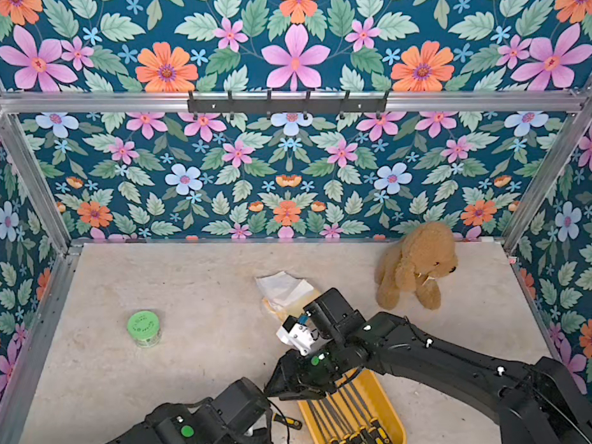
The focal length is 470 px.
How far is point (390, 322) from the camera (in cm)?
66.4
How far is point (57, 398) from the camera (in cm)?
95.9
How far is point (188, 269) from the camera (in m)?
1.18
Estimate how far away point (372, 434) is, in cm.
88.7
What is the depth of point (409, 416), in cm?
93.2
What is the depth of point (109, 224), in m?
1.23
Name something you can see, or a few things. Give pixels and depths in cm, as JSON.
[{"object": "file tool eight", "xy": [296, 425], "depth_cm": 90.1}, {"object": "file tool two", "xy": [371, 437], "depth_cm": 88.6}, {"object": "yellow plastic storage box", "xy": [389, 422], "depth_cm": 88.5}, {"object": "file tool five", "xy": [348, 443], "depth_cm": 87.7}, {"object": "file tool one", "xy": [380, 435], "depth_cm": 88.7}, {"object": "file tool four", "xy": [359, 442], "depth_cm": 87.1}]
